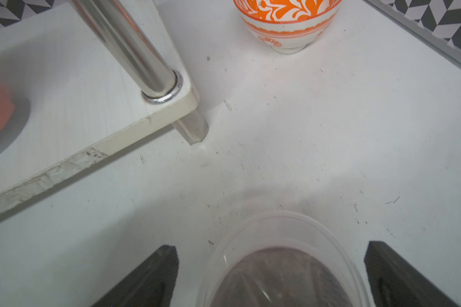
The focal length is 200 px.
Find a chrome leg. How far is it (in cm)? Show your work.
Position in the image: (190, 124)
Edge pixels: (181, 135), (204, 120)
Size in pixels = √((204 − 181)² + (135 − 120)²) = 27 px
Real size ≈ 2.5 cm
Distance = focal length × real size / size in pixels = 200 × 2.5 / 27 = 18.5 cm
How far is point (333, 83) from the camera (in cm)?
21.7
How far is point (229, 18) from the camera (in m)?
0.286
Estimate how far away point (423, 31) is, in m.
0.280
